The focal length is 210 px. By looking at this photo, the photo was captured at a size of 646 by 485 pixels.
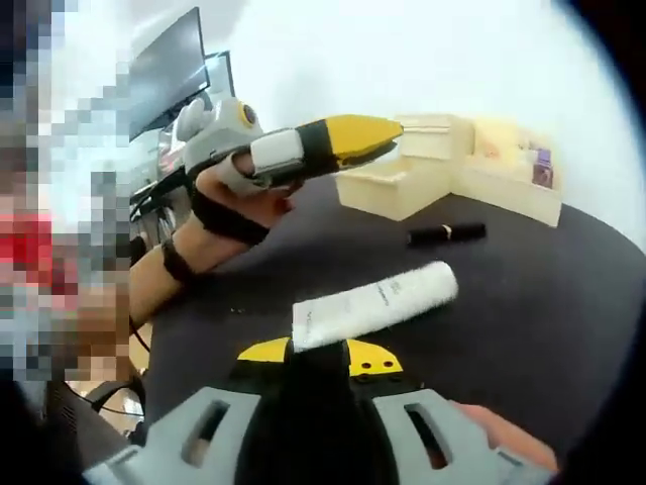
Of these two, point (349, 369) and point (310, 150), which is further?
point (310, 150)

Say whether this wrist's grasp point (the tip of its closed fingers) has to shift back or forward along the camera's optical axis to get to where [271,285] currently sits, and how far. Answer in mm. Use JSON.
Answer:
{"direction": "forward", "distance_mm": 60}

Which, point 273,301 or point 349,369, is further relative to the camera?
point 273,301

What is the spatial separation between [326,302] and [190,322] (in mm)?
123

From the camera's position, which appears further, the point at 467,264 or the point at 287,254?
the point at 287,254

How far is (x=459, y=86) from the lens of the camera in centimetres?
34.3

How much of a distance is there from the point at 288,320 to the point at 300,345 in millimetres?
37

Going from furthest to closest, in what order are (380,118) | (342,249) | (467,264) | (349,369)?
(342,249)
(467,264)
(380,118)
(349,369)

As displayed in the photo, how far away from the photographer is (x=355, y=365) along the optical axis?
0.081 m

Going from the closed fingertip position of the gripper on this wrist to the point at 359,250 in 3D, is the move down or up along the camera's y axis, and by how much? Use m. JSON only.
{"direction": "up", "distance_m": 0.046}

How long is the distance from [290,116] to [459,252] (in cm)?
125.8

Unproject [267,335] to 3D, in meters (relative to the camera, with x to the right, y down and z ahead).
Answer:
(-0.037, 0.066, 0.135)

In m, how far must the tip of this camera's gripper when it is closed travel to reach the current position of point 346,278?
0.059

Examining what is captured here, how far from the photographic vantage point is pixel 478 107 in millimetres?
332

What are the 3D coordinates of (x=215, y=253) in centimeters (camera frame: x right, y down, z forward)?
(-9.4, 1.1, 17.4)

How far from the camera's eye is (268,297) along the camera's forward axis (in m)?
0.173

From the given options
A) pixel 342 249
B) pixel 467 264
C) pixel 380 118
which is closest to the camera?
pixel 380 118

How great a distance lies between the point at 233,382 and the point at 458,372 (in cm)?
11.3

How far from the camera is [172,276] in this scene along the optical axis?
0.545ft

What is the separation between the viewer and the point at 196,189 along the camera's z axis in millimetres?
144

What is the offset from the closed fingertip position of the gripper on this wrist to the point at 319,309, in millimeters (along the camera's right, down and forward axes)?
(-12, -12, 4)

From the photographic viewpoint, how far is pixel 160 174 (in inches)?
26.32

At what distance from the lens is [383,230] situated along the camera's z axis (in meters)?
0.247

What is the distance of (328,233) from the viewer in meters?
0.265

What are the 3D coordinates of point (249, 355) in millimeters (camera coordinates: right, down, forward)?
(-33, 53, 86)

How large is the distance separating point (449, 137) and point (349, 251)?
27.9 centimetres

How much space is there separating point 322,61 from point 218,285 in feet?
3.204
